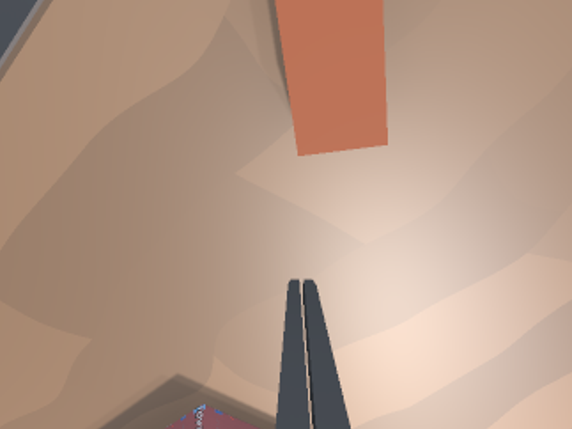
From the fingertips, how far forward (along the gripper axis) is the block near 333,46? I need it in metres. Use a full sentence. Measured along the approach axis, the fingertips are short of the block near 333,46 by 0.062 m.
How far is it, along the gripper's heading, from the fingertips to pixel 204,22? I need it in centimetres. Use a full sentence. Counting only the direction the gripper points, pixel 204,22 is ahead of the jaw tips by 7.9 cm.
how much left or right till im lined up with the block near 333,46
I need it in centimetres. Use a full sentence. Compared with the fingertips, the block near 333,46 sits off to the side by 1.1 cm to the right.
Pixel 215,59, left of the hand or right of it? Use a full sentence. Aligning the TCP with pixel 215,59 requires a shift to the left.
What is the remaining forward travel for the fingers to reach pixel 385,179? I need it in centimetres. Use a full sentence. For the fingertips to be even with pixel 385,179, the arm must advance 8.0 cm.
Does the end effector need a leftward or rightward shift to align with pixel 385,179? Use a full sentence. For alignment with pixel 385,179, the direction of travel is right.
